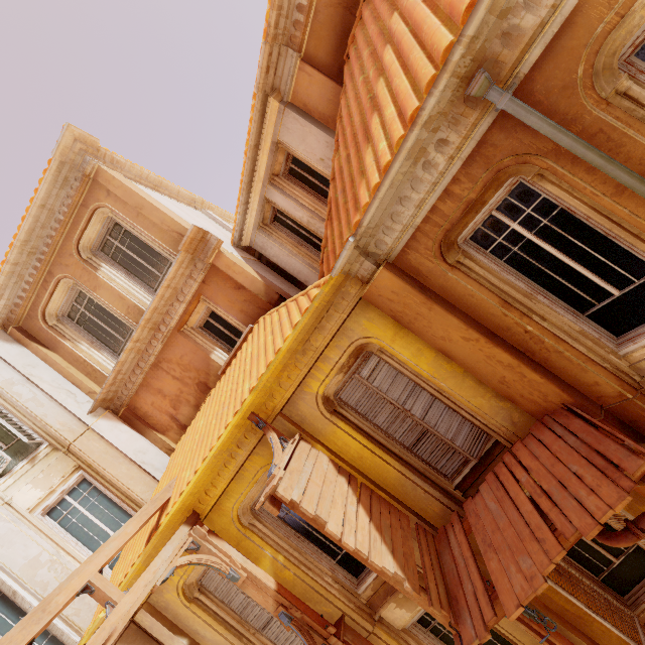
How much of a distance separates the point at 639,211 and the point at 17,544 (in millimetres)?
11950

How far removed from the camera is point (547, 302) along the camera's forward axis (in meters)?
4.55

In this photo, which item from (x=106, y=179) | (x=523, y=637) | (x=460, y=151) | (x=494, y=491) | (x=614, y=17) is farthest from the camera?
(x=106, y=179)

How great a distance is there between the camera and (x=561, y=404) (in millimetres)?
4844

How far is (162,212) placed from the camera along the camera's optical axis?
319 inches

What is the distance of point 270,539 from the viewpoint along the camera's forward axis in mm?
6426

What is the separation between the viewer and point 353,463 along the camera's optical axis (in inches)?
231

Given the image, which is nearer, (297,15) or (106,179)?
(297,15)

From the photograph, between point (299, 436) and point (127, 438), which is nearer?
point (299, 436)

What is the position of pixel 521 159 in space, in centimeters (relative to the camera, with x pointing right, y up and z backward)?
(216, 177, -350)

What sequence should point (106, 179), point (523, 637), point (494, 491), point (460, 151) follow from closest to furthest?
point (460, 151) → point (494, 491) → point (523, 637) → point (106, 179)

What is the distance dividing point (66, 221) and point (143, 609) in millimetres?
9342

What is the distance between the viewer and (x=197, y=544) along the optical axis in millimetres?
5840

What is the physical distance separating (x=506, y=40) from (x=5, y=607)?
487 inches

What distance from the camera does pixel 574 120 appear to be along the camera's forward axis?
3.11 metres

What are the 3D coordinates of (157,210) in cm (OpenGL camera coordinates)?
(-415, 283, -812)

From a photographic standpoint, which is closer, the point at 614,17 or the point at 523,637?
the point at 614,17

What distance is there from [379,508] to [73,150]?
10.5 m

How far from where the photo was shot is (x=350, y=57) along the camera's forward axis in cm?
596

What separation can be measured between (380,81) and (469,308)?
3.39 meters

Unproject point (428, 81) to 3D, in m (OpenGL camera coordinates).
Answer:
(1.01, 2.28, -3.05)

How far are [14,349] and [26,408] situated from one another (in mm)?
1804

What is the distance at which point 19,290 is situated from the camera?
29.1ft
